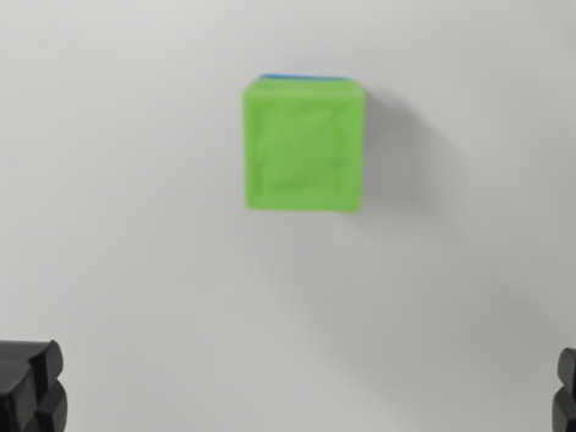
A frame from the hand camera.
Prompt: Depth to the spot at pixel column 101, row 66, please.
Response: It's 15 inches away.

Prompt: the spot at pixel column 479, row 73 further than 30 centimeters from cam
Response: yes

